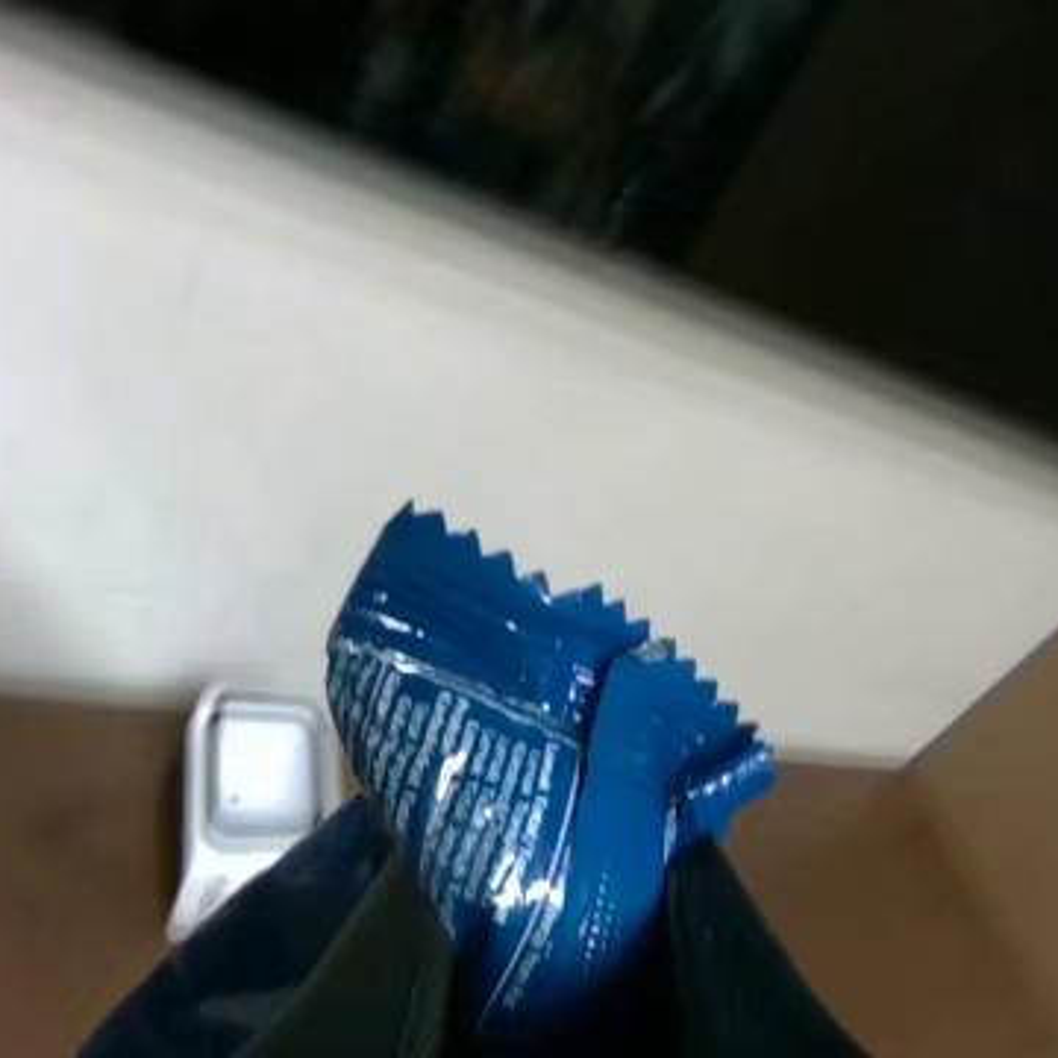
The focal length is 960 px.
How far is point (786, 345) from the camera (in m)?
0.654
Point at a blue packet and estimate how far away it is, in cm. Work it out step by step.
Pixel: (551, 750)
Edge pixels: (330, 644), (660, 905)
Size in the image = √((660 - 330)² + (905 - 644)²) = 421 px
Physical size ≈ 3.7 cm
Distance = focal length · physical size / size in the image = 960 · 3.7 / 421 = 8.4 cm
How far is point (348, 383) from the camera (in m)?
0.540
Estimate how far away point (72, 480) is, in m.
0.527
